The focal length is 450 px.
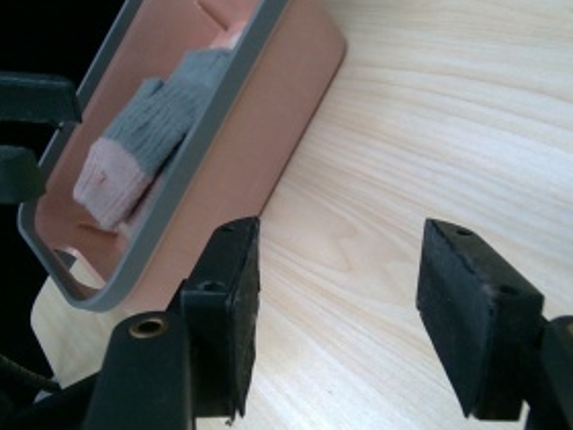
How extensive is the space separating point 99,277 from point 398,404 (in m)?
0.248

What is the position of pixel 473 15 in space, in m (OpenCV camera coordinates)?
(0.117, -0.125, 0.276)

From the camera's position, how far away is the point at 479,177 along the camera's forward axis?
23.9 cm

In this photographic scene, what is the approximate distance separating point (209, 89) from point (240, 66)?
0.061 meters

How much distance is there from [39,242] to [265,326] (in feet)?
0.647

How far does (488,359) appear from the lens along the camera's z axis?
0.232 ft

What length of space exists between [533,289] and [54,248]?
0.371 m

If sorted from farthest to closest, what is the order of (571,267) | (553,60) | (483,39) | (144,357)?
(483,39), (553,60), (571,267), (144,357)

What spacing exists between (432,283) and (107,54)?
0.386 m

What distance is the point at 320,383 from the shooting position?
25.8cm

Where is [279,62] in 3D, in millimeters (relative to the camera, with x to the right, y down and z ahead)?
(-4, -98, 286)

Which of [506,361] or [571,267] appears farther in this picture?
[571,267]

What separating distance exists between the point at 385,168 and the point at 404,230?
0.044 meters

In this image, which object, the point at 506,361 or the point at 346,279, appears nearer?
the point at 506,361

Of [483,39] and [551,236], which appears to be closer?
[551,236]

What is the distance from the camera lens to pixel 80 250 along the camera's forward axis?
0.379m

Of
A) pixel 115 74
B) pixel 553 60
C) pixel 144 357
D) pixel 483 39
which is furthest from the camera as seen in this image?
pixel 115 74

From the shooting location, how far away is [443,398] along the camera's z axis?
0.704 ft

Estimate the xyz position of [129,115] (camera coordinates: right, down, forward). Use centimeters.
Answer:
(-11.9, -7.5, 34.1)

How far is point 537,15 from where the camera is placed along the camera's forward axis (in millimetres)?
250

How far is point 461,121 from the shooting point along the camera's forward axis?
0.257 m

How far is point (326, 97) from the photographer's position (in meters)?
0.331

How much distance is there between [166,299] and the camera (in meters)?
0.292
